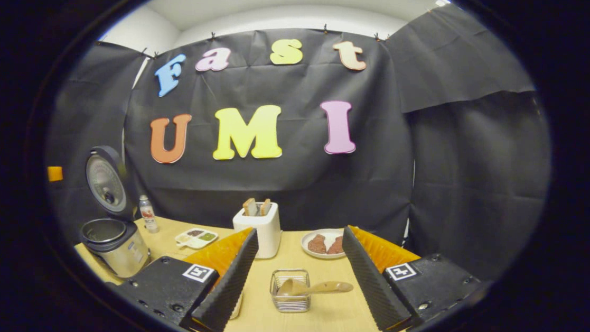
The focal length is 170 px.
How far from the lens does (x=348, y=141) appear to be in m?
0.798

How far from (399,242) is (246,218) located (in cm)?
96.5

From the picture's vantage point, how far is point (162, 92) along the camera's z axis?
0.737 metres

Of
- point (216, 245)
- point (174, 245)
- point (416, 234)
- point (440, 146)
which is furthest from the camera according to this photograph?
point (416, 234)

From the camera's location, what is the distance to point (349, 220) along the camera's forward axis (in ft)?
2.694

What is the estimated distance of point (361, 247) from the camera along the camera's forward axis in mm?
103

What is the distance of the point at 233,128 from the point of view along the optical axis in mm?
804

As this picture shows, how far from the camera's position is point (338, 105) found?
799mm

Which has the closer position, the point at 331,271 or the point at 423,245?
the point at 331,271

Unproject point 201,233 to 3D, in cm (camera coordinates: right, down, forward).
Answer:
(-40.2, 32.8, 59.5)

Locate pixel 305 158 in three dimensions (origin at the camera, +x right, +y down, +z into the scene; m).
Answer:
(0.048, -0.038, 0.804)

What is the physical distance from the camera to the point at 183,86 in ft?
2.483

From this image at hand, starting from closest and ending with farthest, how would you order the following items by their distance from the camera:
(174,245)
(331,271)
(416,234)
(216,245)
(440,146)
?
(216,245) < (331,271) < (174,245) < (440,146) < (416,234)

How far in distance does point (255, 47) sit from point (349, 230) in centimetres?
117.0

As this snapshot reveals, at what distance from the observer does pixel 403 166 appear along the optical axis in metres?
0.800

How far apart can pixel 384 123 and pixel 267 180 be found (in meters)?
0.707

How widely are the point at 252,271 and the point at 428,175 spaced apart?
0.904m

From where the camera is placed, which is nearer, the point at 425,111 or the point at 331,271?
the point at 331,271

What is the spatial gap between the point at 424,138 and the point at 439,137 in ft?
0.321

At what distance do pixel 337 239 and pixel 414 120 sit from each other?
2.621 ft

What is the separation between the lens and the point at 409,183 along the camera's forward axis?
0.799m

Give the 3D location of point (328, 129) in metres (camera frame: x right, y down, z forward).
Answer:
(0.162, -0.203, 0.800)

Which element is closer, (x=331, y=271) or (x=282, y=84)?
(x=331, y=271)
